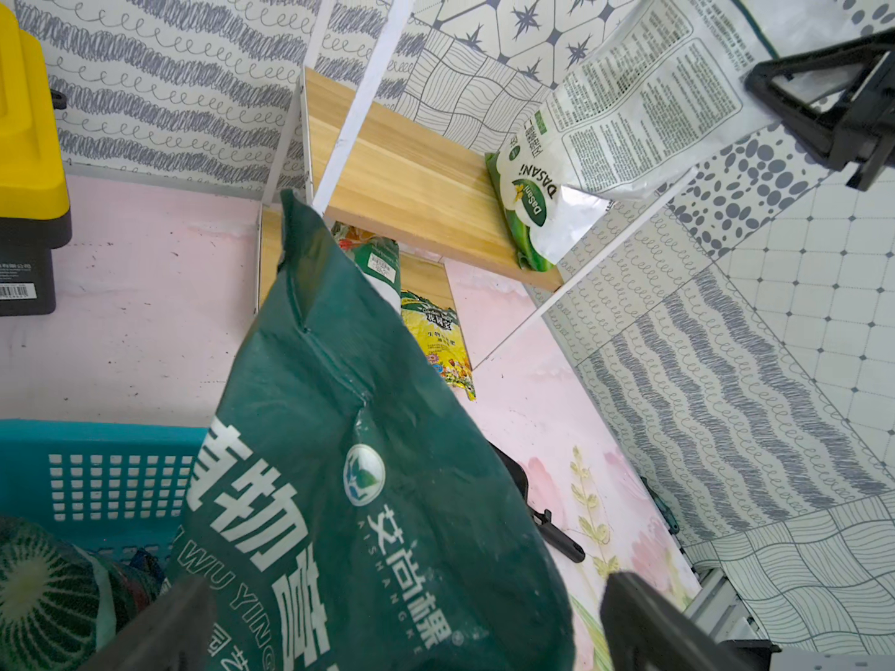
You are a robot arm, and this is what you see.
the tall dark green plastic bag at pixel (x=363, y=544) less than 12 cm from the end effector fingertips Yes.
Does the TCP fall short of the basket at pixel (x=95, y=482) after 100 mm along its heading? Yes.
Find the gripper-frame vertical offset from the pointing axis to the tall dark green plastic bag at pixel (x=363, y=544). 3.1 cm down.
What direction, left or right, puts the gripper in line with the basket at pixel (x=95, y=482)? Left.
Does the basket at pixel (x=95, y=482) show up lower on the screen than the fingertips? No.
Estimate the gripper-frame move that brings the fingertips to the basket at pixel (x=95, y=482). 21.5 cm left, 11.0 cm down, 16.0 cm forward.
